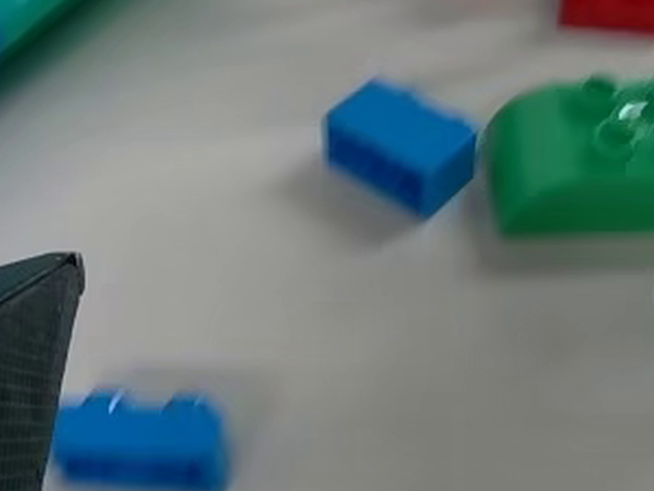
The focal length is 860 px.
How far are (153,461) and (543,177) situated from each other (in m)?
0.10

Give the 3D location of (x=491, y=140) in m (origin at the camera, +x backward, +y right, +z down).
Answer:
(-0.205, 0.039, -0.025)

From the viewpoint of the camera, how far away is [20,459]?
3.16 inches

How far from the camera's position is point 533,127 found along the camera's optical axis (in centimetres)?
19.3

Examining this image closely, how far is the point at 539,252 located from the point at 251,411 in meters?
0.07

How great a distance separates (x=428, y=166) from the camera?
0.629 feet

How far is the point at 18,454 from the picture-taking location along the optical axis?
80 millimetres

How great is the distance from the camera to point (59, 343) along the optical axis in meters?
0.09

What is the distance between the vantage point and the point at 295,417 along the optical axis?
162 millimetres

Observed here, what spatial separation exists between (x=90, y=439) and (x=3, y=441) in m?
0.08

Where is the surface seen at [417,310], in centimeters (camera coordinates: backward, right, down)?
(-17.9, 1.9, 1.4)

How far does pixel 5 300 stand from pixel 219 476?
3.25 inches

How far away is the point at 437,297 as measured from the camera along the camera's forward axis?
0.593 ft

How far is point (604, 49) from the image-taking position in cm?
23.4

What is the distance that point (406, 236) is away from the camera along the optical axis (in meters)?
0.19

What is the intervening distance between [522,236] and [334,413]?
0.06 metres

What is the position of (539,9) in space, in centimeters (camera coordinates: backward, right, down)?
(-24.7, 6.1, -6.8)
